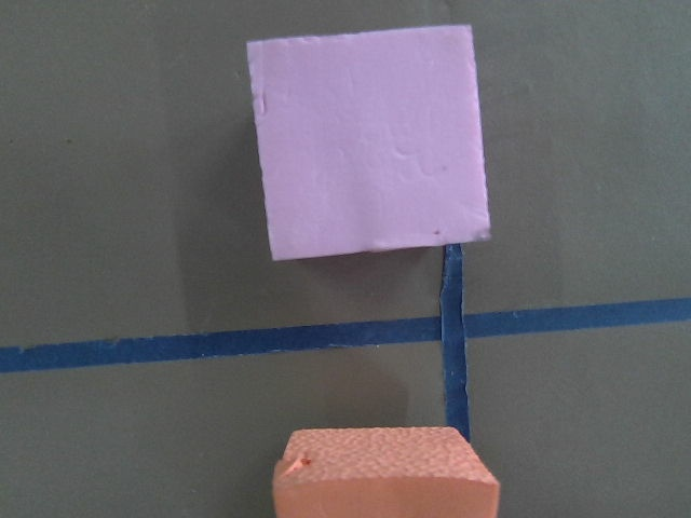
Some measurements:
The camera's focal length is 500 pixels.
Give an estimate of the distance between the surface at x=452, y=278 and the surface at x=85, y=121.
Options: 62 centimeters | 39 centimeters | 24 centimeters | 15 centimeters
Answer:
15 centimeters
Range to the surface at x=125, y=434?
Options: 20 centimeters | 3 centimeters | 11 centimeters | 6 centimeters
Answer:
20 centimeters
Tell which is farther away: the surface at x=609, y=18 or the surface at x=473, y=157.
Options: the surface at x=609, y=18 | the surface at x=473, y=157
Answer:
the surface at x=609, y=18
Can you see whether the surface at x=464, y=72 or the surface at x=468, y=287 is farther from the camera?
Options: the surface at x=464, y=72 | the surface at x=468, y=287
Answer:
the surface at x=468, y=287
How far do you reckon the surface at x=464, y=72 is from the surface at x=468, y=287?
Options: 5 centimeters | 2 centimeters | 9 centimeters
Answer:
9 centimeters
